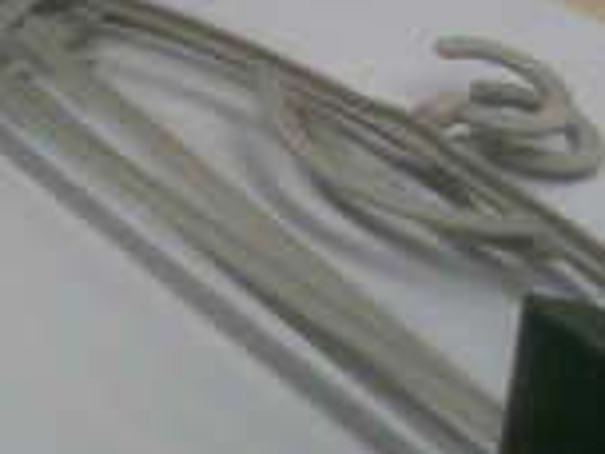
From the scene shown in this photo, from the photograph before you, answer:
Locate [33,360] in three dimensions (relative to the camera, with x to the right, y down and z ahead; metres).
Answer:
(-0.075, 0.037, 0.231)

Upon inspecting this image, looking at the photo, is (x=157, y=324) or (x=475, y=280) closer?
(x=157, y=324)

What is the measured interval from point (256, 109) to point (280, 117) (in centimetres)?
2.4

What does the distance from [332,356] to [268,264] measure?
1.58 inches

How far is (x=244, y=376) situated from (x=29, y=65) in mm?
167

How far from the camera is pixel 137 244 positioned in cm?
27.8

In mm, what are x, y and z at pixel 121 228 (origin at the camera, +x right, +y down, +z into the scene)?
(-60, 1, 282)

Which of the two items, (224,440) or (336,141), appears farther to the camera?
(336,141)

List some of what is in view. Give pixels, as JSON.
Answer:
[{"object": "hangers", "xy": [208, 169]}]

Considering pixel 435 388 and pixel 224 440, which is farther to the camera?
pixel 435 388

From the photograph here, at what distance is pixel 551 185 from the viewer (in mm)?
359

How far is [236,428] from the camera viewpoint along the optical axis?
0.231 m

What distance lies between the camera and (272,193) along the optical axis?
1.034 ft

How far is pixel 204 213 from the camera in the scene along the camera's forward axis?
0.968 feet

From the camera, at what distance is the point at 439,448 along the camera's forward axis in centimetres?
24.3

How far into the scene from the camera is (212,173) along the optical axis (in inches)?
12.27

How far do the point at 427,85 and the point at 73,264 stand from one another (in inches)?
7.85

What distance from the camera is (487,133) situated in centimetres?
34.4
